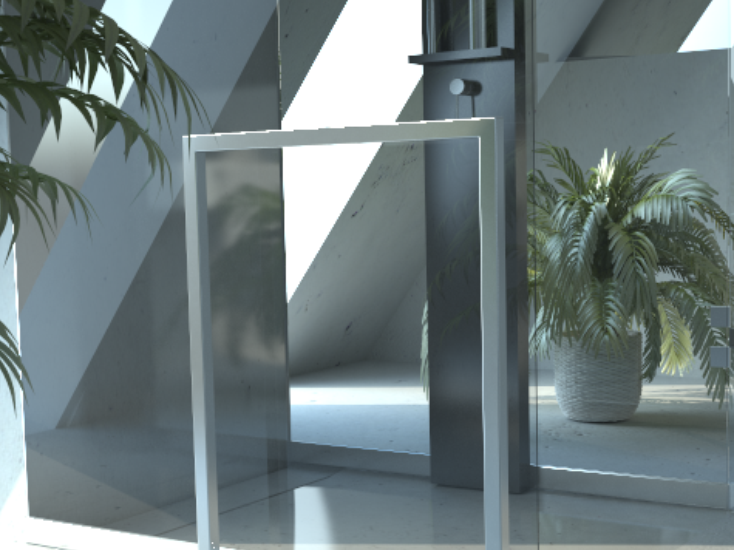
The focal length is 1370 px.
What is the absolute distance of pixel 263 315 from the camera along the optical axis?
258 cm

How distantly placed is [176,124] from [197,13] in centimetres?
21

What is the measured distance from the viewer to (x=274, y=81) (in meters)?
2.53

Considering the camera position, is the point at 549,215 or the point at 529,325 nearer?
the point at 529,325

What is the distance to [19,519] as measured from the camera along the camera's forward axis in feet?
9.76

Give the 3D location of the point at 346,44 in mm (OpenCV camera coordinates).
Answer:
(-37, -407, 2441)

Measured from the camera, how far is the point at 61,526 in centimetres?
290

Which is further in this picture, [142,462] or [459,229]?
[142,462]

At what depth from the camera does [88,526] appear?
286 centimetres

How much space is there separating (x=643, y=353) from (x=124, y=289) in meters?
1.25

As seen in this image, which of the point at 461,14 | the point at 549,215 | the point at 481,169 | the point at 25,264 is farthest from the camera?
the point at 549,215

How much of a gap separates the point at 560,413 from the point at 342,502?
100 cm

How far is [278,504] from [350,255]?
506 millimetres

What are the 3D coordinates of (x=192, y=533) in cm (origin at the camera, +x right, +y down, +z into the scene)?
(-35, 52, 271)

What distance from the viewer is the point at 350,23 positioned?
2.44 metres

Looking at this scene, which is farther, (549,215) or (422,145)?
(549,215)

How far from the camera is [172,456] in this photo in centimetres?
272

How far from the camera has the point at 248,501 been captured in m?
2.63

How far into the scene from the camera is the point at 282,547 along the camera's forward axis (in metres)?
2.59

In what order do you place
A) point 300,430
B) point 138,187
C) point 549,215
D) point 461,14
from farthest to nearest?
1. point 549,215
2. point 138,187
3. point 300,430
4. point 461,14

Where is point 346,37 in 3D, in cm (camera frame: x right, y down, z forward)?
(-4, -42, 244)

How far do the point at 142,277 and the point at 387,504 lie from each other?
2.27 feet

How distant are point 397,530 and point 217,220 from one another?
0.68m
